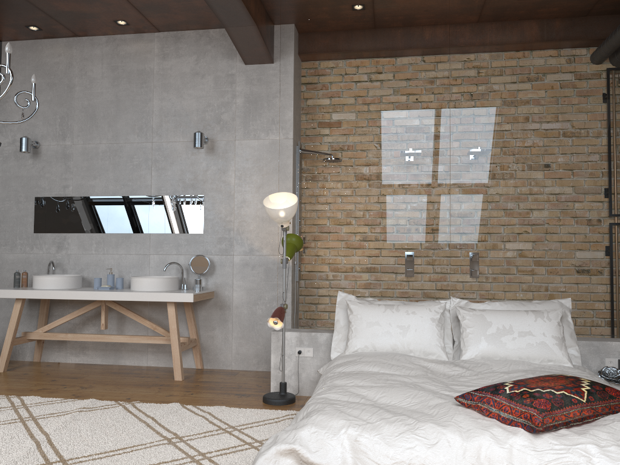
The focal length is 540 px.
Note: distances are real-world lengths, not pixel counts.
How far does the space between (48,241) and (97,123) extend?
4.31 feet

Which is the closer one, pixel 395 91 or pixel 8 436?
pixel 8 436

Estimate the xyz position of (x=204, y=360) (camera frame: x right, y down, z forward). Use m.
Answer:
(-1.02, 1.24, 5.22)

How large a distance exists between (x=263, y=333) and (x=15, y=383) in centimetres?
215

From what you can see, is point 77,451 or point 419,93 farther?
point 419,93

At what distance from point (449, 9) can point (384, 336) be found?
8.87ft

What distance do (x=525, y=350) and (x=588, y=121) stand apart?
6.27ft

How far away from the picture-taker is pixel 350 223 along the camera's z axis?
14.5 feet

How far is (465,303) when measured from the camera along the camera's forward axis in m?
4.02

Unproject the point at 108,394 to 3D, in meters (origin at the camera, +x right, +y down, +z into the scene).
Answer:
(-1.58, 1.27, 4.21)

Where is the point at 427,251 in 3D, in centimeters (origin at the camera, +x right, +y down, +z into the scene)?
(95, 15, 432)

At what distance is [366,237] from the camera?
14.4ft

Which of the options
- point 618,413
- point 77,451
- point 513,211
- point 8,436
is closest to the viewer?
point 618,413

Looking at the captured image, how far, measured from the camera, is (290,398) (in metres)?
3.98

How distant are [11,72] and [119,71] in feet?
8.26

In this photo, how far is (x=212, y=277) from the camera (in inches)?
207

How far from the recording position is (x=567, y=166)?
165 inches

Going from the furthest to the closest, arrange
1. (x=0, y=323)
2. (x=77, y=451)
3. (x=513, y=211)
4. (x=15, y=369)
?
(x=0, y=323), (x=15, y=369), (x=513, y=211), (x=77, y=451)

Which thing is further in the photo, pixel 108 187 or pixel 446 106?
pixel 108 187

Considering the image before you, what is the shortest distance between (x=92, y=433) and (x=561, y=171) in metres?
3.81

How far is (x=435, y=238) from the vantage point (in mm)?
4318

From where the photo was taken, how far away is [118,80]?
18.1 feet

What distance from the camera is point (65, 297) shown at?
4863mm
